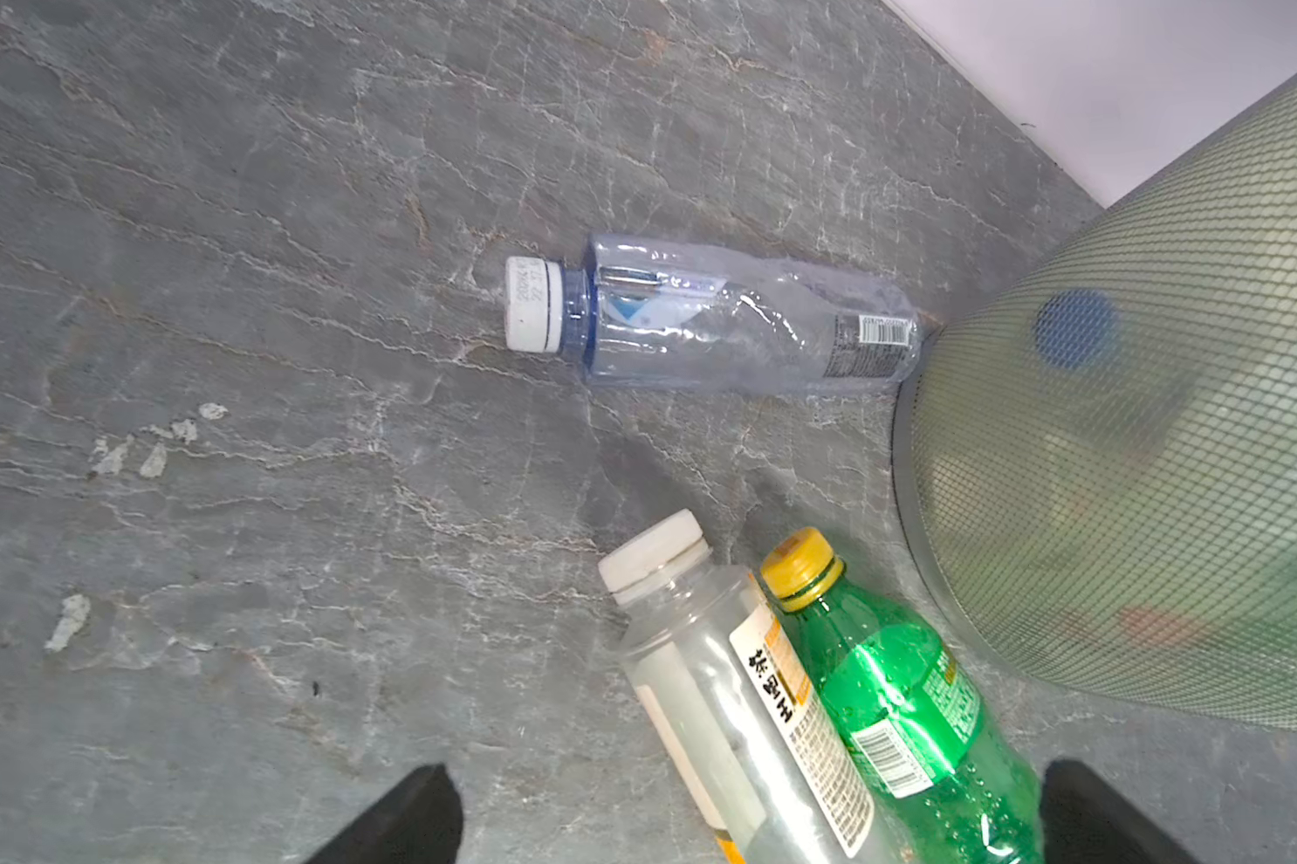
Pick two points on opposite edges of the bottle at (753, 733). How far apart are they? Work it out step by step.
Actual size ≈ 5.3 cm
Edges: (680, 775), (814, 700)
Size in the image = √((814 − 680)² + (775 − 700)²) = 154 px
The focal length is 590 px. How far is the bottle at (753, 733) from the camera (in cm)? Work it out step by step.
Distance from the camera = focal length × actual size ÷ size in the image = 590 × 5.3 ÷ 154 = 20.3 cm
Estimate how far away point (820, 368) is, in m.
0.26
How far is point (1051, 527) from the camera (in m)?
0.24
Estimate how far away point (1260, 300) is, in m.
0.18
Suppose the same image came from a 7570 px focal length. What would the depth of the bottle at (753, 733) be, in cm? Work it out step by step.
Distance from the camera = focal length × actual size ÷ size in the image = 7570 × 5.3 ÷ 154 = 260.5 cm
